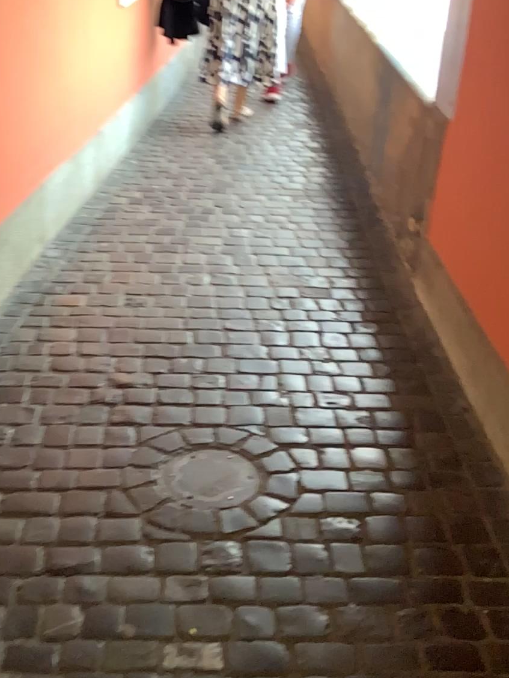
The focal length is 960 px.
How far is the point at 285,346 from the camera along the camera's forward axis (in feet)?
9.97

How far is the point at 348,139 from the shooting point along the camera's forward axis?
192 inches

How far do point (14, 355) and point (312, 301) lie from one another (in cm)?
104

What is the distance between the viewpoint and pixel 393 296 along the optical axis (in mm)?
3404

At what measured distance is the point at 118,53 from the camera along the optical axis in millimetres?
4727

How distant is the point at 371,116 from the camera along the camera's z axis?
4384 millimetres

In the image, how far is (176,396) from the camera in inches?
108

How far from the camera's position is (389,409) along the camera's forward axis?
274 centimetres

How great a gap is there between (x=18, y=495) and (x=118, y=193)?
2.18 metres

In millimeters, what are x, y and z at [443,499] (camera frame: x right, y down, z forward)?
(458, 388, 2386)

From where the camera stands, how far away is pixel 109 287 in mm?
3370

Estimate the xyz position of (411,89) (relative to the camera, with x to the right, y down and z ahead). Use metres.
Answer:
(0.57, -0.91, 3.45)

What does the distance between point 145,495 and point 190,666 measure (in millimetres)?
533

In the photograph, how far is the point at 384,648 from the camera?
1.96m

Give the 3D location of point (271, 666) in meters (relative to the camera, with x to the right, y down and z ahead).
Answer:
(0.03, 0.63, 1.90)
